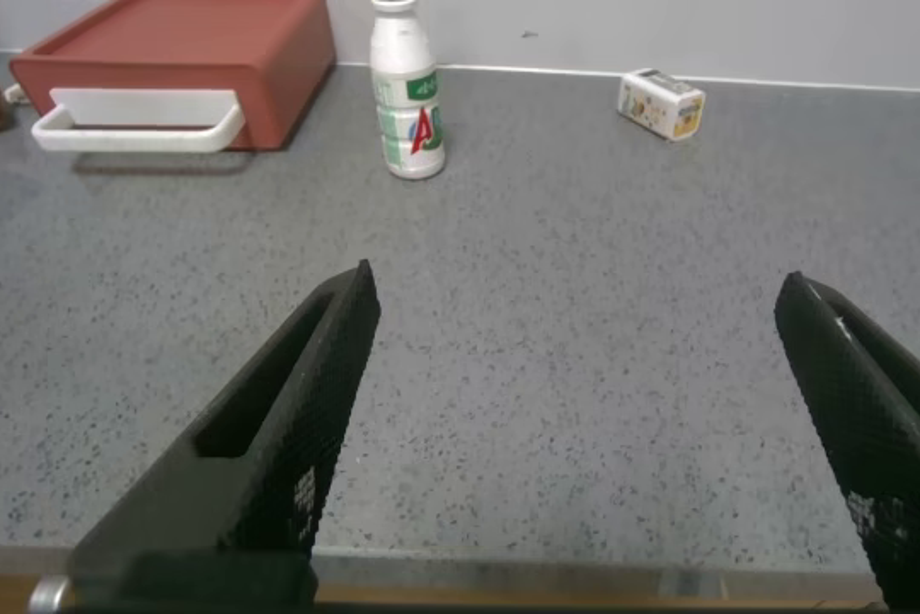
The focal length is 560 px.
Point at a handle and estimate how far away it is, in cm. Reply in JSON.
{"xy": [89, 108], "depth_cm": 45.8}
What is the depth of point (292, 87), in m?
0.512
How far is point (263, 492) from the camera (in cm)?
7.3
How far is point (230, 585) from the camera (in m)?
0.060
